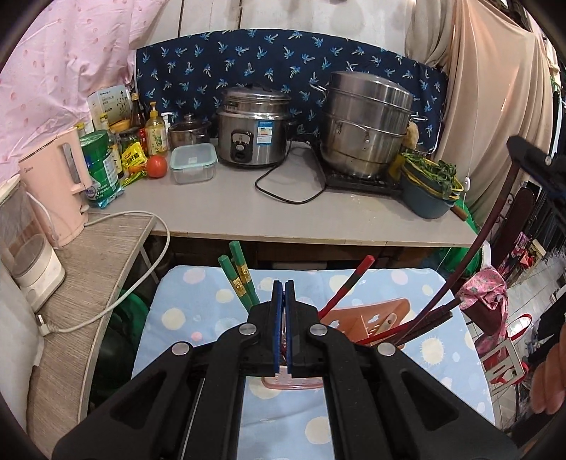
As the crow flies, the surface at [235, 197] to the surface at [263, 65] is 23 inches.
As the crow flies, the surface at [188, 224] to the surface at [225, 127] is 13 inches.
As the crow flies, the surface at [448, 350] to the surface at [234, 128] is 31 inches.
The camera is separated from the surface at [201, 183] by 24 inches.
